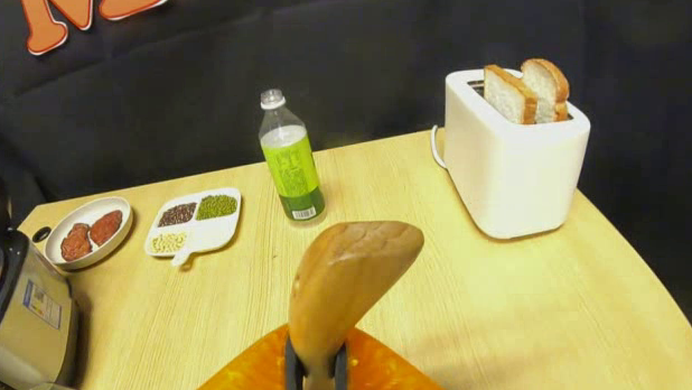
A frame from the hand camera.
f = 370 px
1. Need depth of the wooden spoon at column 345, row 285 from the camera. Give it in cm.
I'd estimate 9.8 centimetres.
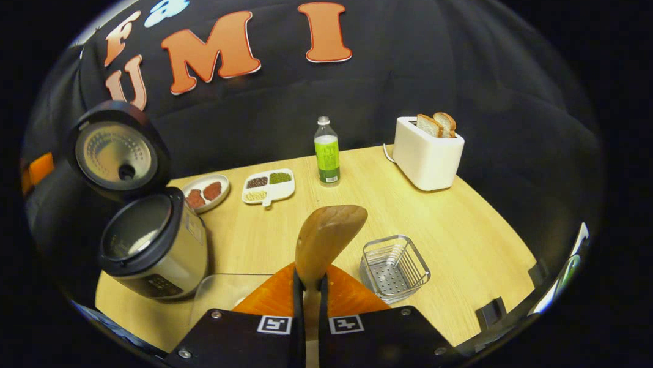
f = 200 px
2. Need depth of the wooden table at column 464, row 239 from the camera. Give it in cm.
I'd estimate 34.3 centimetres.
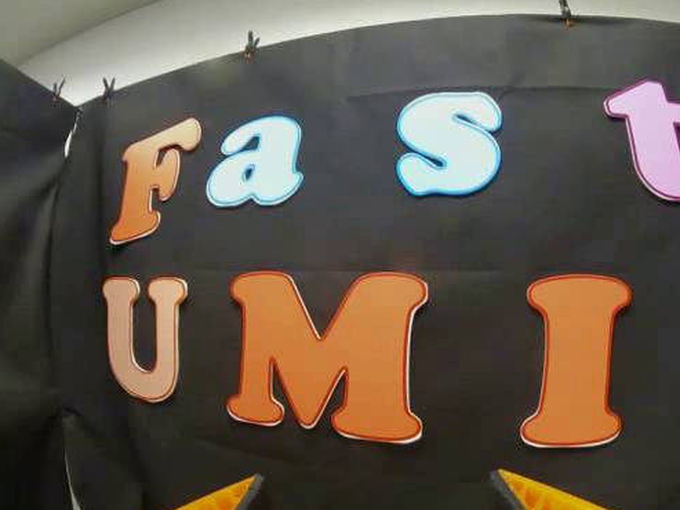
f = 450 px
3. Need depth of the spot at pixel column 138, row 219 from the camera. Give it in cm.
I'd estimate 97.2 centimetres.
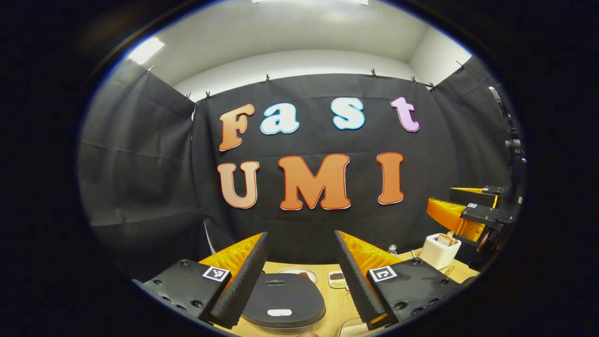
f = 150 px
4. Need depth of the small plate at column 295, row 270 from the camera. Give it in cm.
I'd estimate 60.9 centimetres.
